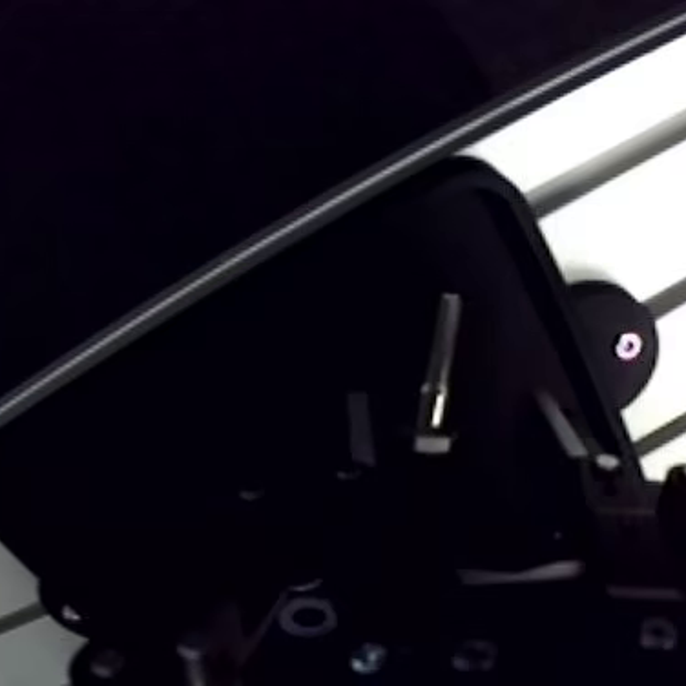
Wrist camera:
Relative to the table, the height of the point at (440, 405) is 1.7 centimeters.
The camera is 18.7 centimeters above the table.
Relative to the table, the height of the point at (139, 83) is 0.0 centimeters.
